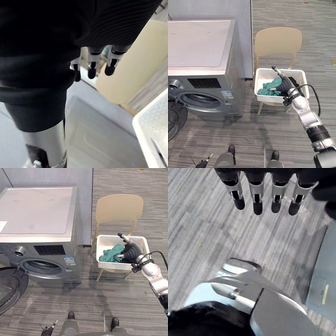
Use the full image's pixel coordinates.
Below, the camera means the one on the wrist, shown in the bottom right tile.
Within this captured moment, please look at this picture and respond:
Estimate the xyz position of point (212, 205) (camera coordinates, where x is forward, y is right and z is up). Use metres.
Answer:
(0.624, -0.223, 0.263)

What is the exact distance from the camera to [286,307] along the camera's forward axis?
0.415ft

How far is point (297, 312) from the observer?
0.418 feet

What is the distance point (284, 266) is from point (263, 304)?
1.741 ft

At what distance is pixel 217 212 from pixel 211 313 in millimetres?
611

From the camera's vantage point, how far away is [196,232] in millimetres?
581

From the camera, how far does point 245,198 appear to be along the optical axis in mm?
666

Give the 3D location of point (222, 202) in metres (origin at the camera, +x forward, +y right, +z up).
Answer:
(0.636, -0.172, 0.286)

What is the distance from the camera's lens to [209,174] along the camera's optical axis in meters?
0.662

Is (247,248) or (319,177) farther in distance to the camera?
(247,248)

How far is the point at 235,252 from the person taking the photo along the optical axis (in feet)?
1.933

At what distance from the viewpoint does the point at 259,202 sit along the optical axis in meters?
0.132

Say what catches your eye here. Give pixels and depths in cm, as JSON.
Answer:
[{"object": "floor", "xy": [197, 238], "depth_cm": 57.5}]

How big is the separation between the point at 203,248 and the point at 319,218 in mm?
777

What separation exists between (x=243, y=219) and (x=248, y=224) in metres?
0.042

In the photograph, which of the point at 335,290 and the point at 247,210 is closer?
the point at 335,290

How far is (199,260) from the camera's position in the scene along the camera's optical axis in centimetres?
55.5
